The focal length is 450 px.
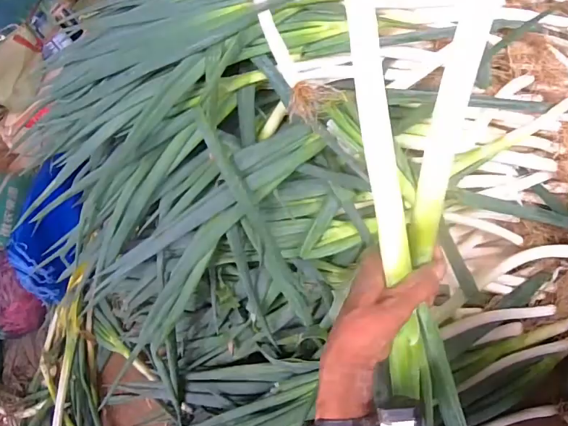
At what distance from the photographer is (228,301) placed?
2.712ft

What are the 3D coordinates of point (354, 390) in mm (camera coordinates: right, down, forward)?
(50, 145, 343)

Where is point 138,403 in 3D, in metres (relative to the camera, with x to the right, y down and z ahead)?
(-0.409, 0.477, 1.047)

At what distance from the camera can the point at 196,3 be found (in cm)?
71.8

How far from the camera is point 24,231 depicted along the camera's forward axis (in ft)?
3.81

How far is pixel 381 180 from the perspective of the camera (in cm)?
32.3

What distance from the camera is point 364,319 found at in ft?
1.08

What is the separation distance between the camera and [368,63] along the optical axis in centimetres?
29.5

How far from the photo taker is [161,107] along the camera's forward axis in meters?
0.69

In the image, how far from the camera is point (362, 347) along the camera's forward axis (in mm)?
331

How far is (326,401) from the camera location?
0.34 metres

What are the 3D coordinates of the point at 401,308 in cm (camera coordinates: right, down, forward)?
(8.8, 7.4, 32.8)
